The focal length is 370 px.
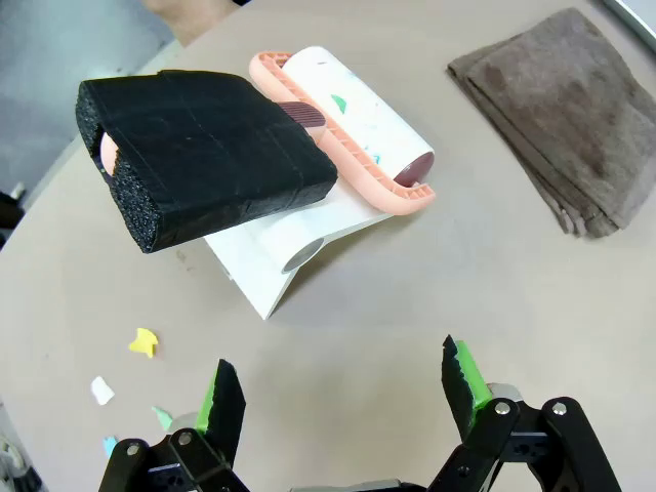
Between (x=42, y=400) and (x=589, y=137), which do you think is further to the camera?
(x=42, y=400)

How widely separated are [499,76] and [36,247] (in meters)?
0.431

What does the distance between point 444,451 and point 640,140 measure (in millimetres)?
292

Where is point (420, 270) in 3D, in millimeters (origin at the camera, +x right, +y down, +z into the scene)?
(55, 3, 235)

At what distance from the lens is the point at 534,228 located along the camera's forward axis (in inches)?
9.01

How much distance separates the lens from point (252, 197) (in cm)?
11.9

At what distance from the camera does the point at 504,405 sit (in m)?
0.092

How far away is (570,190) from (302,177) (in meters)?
0.197

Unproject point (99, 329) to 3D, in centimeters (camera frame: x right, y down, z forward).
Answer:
(-19.2, 5.2, 25.8)

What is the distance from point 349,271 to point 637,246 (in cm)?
22.4

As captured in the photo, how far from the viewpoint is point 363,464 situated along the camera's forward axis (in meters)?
0.226

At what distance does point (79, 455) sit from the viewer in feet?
0.820

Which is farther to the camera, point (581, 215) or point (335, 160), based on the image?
point (581, 215)

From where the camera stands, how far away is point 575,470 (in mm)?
64

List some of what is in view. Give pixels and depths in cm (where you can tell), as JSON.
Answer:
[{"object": "lint roller", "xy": [355, 128], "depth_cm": 18.5}, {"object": "black foam grip", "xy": [206, 154], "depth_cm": 11.5}, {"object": "white stand", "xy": [267, 267]}]

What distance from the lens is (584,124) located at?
22.4 cm

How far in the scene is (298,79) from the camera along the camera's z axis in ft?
0.635

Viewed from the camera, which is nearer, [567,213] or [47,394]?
[567,213]
